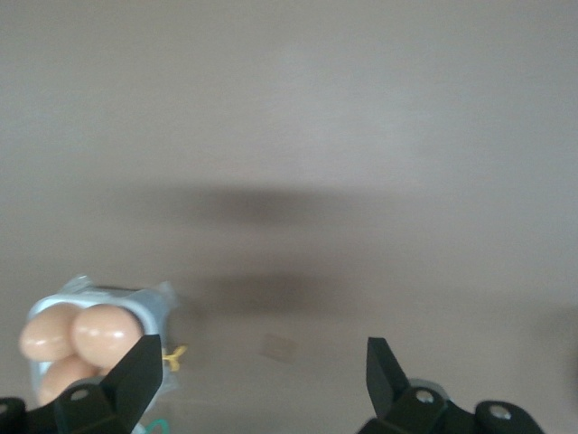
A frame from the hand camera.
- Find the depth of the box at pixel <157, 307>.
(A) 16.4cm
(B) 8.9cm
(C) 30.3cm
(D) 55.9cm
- (C)
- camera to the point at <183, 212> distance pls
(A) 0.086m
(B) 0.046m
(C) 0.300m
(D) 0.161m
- (C)
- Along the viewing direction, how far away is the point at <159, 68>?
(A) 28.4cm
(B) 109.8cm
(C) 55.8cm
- (A)
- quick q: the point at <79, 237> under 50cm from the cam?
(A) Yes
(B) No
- (A)
